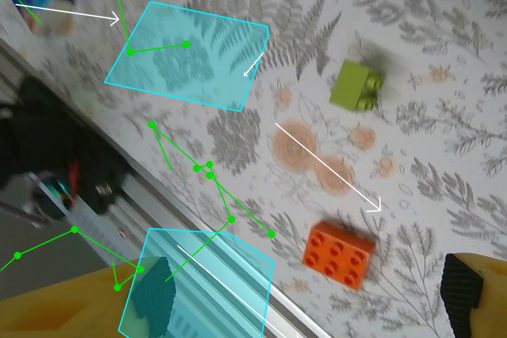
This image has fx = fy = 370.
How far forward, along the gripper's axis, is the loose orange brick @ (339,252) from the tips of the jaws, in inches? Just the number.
5.3
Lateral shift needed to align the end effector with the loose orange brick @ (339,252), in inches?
right by 1.0
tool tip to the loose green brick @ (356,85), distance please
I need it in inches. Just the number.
6.6
